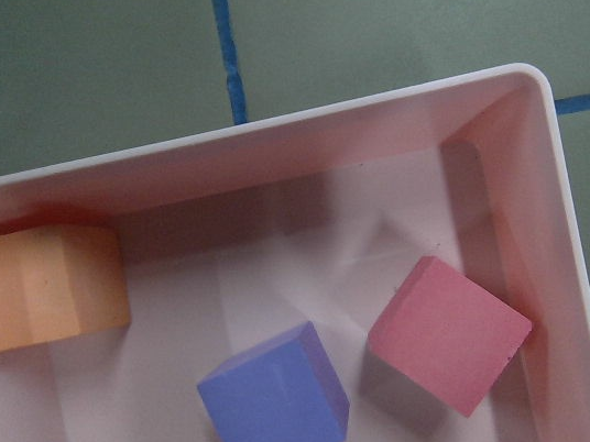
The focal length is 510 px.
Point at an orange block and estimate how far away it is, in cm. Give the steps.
Pixel: (58, 282)
Edge pixels: (40, 226), (63, 337)
Span in pixels = √((63 − 40)² + (337 − 226)²) = 113 px
Actual span ≈ 6.3 cm
Depth = focal length × actual span ÷ span in pixels = 510 × 6.3 ÷ 113 = 28.4 cm
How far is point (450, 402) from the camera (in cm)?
26.8
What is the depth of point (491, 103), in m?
0.262
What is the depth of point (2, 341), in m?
0.280
